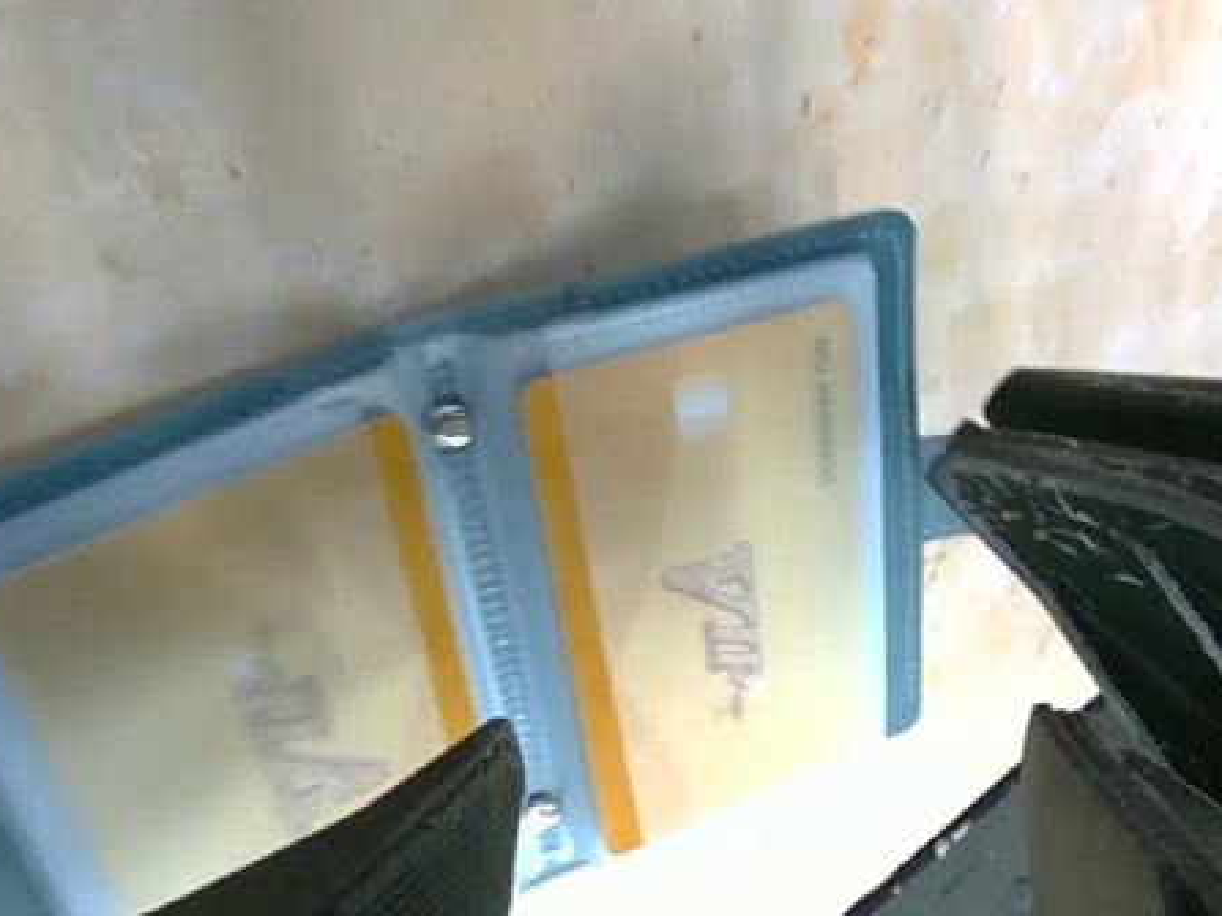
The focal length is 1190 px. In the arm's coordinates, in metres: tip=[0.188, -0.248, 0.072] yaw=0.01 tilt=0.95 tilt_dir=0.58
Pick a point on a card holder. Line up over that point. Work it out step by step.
Card holder: at (542, 512)
Spot straight below the gripper: (555, 637)
Offset right in the image ≈ -0.001 m
Offset up in the image ≈ 0.020 m
Image right, in the arm's axes = (cos(yaw), sin(yaw)) = (cos(0.01), sin(0.01)) = (1.000, 0.010)
Image up, in the arm's axes = (-sin(yaw), cos(yaw)) = (-0.010, 1.000)
Move = offset right × image right + offset up × image up = -0.001 × (1.000, 0.010) + 0.020 × (-0.010, 1.000) = (-0.001, 0.020) m
New position = tip + move = (0.188, -0.248) + (-0.001, 0.020) = (0.187, -0.228) m
Distance to move = √((-0.001)² + 0.020²) = 0.02002 m
Lined up before the move (within 0.02 m)? 0.02002 ≥ 0.02, so no
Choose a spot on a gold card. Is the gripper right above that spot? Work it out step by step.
Gold card: at (695, 438)
Spot straight below the gripper: (555, 637)
Offset right in the image ≈ 0.021 m
Offset up in the image ≈ 0.028 m
Image right, in the arm's axes = (cos(yaw), sin(yaw)) = (cos(0.01), sin(0.01)) = (1.000, 0.010)
Image up, in the arm's axes = (-sin(yaw), cos(yaw)) = (-0.010, 1.000)
Move = offset right × image right + offset up × image up = 0.021 × (1.000, 0.010) + 0.028 × (-0.010, 1.000) = (0.021, 0.028) m
New position = tip + move = (0.188, -0.248) + (0.021, 0.028) = (0.209, -0.220) m
Distance to move = √(0.021² + 0.028²) = 0.035 m
Lined up (within 0.02 m)? 0.035 ≥ 0.02, so no
